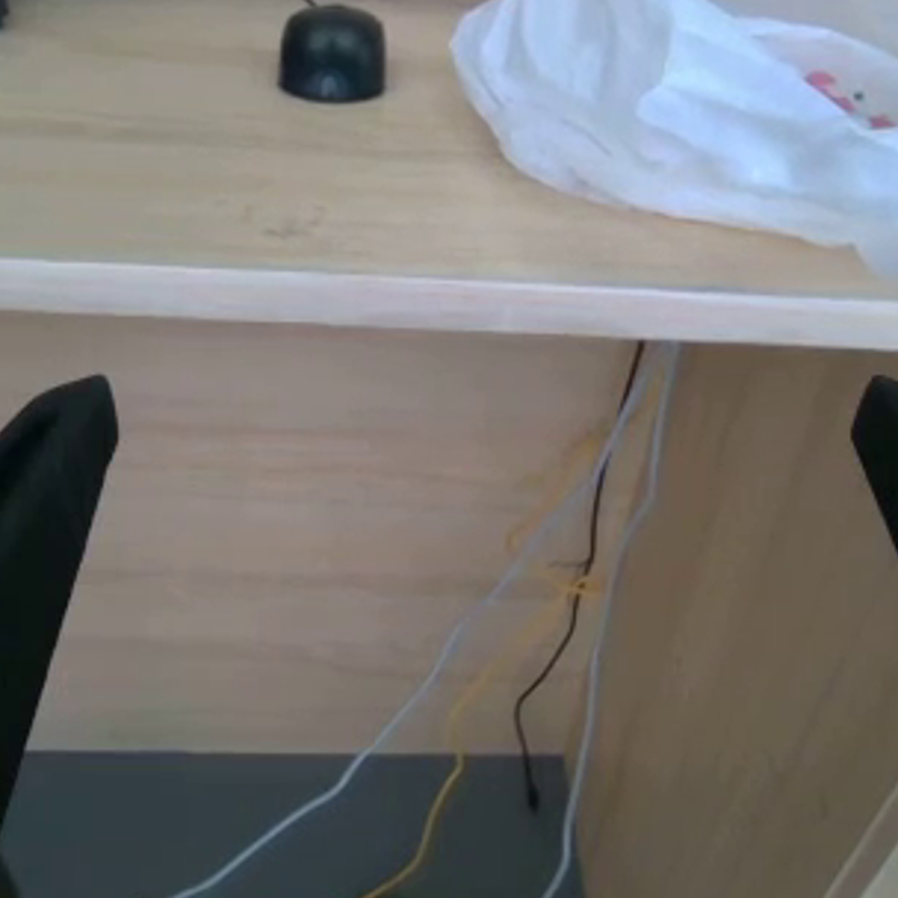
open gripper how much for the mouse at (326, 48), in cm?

Just about 4.7 cm.

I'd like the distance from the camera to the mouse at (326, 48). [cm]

Approximately 42.8 cm.

